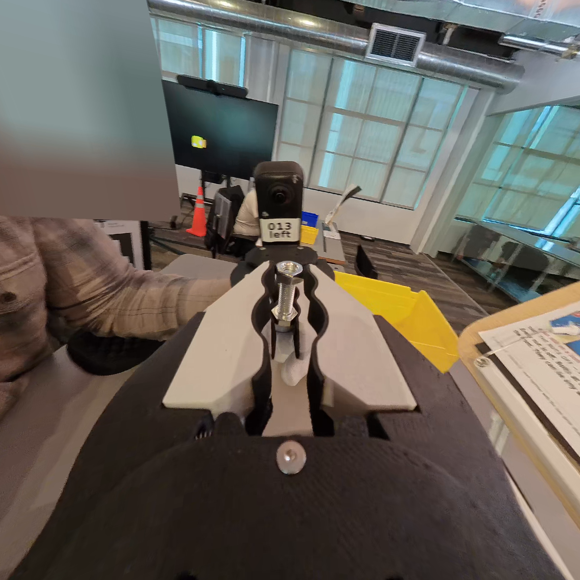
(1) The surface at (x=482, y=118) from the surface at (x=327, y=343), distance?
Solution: around 562 cm
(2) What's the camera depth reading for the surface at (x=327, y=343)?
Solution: around 8 cm
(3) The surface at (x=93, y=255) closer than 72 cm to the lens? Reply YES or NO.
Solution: YES
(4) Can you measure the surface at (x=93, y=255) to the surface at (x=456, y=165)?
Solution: around 551 cm
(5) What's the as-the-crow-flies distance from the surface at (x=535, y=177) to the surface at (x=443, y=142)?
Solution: around 176 cm
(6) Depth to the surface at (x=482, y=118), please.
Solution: around 390 cm
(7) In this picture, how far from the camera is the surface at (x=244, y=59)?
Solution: around 394 cm
